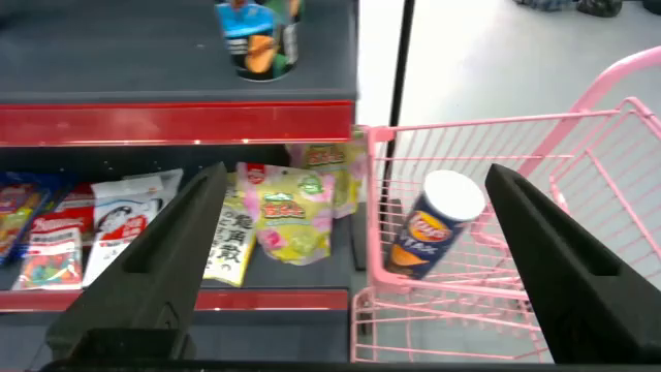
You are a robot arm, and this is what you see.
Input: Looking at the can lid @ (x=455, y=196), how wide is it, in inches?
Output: About 2.8 in.
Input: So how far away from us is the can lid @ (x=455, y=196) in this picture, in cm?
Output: About 39.6 cm.
